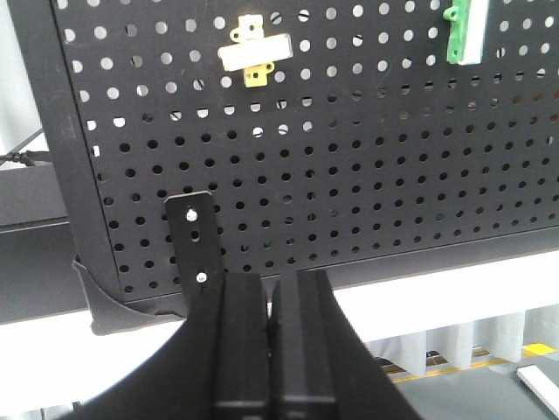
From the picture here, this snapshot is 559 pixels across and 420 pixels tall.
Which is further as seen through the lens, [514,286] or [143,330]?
[514,286]

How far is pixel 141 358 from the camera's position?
293mm

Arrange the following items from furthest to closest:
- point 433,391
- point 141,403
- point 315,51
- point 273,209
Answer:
1. point 433,391
2. point 273,209
3. point 315,51
4. point 141,403

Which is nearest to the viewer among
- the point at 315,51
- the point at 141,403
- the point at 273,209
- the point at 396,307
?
the point at 141,403

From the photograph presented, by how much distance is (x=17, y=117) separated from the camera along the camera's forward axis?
915mm

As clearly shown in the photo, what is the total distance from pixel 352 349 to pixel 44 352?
11.14 inches

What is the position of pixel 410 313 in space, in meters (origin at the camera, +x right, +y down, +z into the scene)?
(0.103, 0.089, 0.316)

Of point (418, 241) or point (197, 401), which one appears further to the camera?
point (418, 241)

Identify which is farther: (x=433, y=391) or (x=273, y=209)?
(x=433, y=391)

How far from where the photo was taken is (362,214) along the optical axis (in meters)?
0.298

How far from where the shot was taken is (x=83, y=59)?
23.1 cm

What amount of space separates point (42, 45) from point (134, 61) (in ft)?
0.149

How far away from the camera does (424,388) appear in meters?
1.271

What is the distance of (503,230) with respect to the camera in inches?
12.89

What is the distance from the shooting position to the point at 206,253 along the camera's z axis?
28.4 centimetres

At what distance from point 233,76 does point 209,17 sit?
1.31 inches

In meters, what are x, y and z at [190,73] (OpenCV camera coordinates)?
(-0.045, -0.067, 0.244)

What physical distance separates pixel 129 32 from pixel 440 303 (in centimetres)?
27.6

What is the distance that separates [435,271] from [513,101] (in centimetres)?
13.3

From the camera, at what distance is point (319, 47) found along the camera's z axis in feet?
0.826

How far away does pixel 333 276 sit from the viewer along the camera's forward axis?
1.033 ft

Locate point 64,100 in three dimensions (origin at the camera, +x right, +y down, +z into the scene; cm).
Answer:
(-11.2, -4.9, 23.7)

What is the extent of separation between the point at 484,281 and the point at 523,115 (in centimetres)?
12.5
